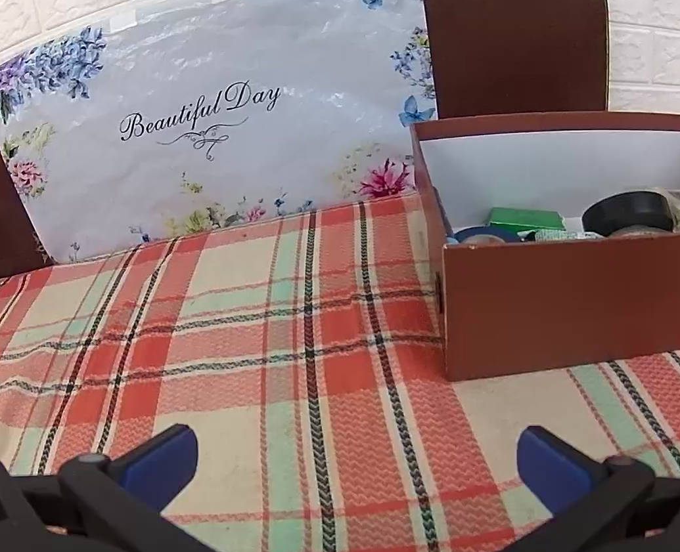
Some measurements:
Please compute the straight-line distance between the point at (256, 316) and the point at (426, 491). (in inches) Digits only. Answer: 7.6
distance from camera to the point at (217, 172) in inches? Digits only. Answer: 19.2
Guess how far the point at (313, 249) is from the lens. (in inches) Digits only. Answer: 17.0
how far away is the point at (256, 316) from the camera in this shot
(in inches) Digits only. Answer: 14.6
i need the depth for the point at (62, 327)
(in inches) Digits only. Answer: 15.7
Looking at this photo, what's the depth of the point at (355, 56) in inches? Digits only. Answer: 17.2
